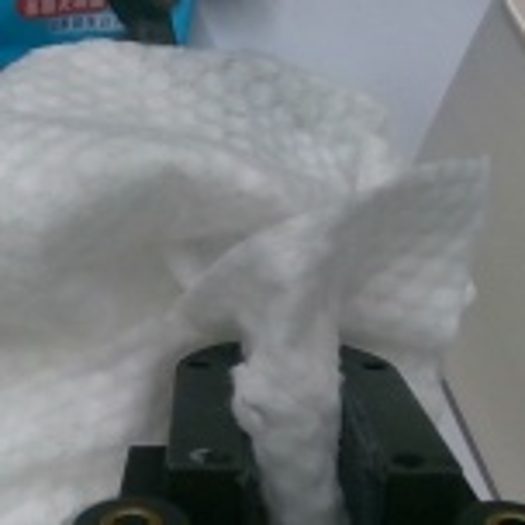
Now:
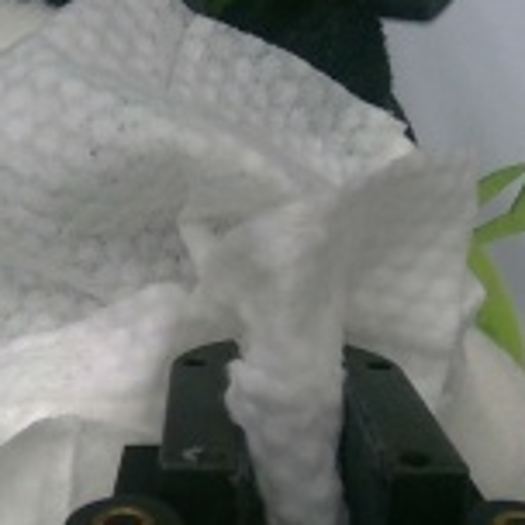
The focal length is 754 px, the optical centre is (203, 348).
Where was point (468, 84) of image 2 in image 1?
hidden
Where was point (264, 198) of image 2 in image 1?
moved
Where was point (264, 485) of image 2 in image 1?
moved
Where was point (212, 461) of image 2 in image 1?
on the gripper
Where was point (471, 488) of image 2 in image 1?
on the gripper
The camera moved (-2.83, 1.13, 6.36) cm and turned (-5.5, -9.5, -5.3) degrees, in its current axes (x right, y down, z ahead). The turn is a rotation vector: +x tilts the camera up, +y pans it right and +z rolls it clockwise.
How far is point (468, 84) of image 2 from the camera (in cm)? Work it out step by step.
In image 1: hidden, so can't triangulate
Estimated depth ≈ 29.6 cm
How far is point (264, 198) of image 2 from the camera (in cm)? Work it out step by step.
In image 1: it moved, so can't triangulate
Estimated depth ≈ 8.8 cm
